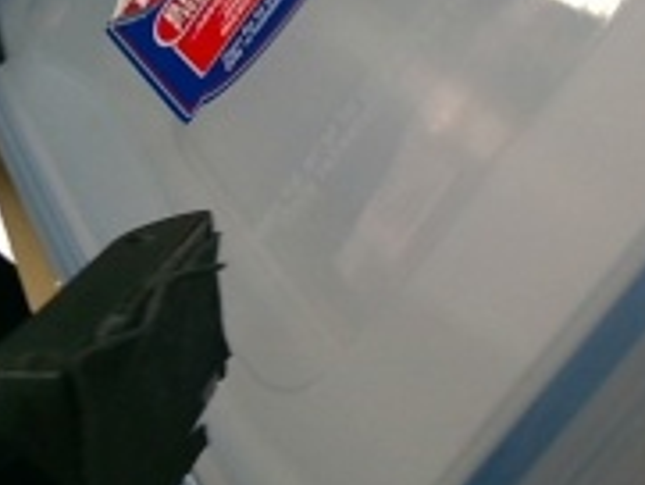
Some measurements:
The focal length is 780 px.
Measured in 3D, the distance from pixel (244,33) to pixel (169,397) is 2.6 in.
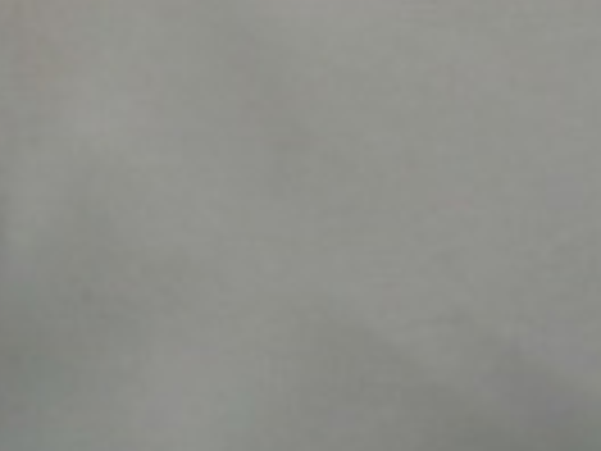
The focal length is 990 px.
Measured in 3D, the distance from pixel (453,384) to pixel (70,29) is 3.6 in.
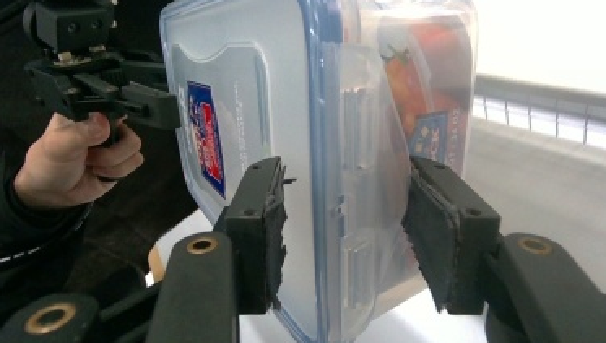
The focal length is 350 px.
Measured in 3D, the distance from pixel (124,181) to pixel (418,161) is 51.0 in.
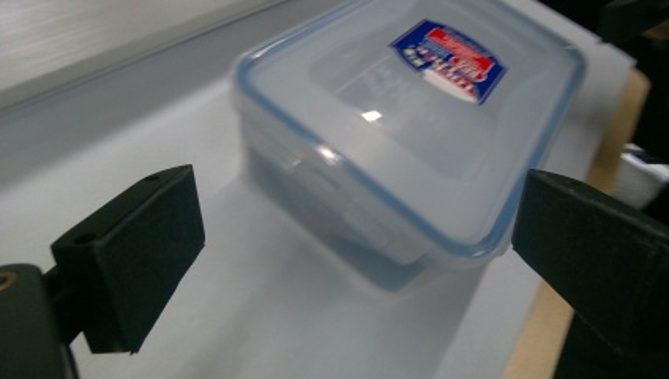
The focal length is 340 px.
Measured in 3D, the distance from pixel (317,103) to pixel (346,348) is 4.2 in.
